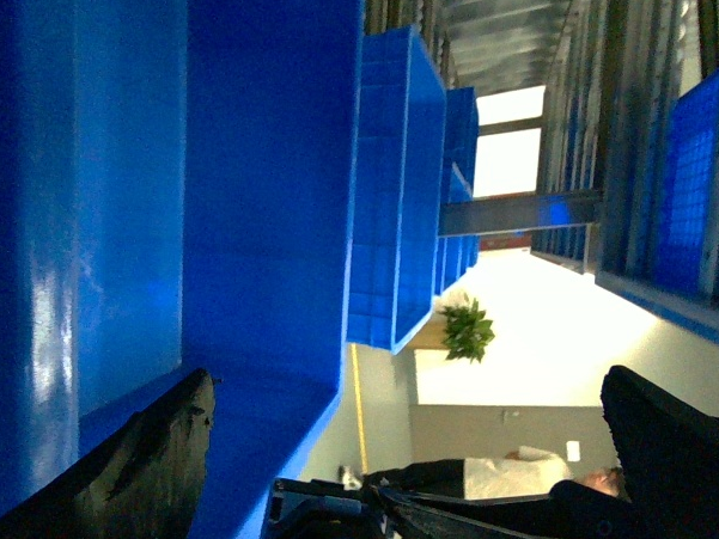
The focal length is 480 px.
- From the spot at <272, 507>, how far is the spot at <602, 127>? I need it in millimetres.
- 1146 millimetres
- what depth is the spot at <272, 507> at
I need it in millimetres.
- 223 millimetres
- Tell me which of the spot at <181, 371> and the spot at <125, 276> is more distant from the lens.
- the spot at <181, 371>
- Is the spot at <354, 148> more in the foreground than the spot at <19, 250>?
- no
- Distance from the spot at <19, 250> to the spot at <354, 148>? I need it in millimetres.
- 358 millimetres
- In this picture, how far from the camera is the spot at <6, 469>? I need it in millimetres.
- 112 millimetres
